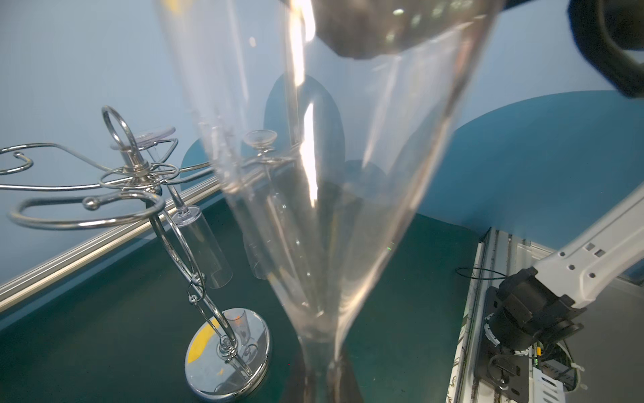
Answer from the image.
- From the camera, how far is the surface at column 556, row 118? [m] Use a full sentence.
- The surface at column 556, row 118 sits 0.447m from the camera.
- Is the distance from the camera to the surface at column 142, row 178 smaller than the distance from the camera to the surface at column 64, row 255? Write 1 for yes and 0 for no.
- 1
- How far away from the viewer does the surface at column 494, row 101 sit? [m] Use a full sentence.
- Looking through the camera, the surface at column 494, row 101 is about 0.486m away.
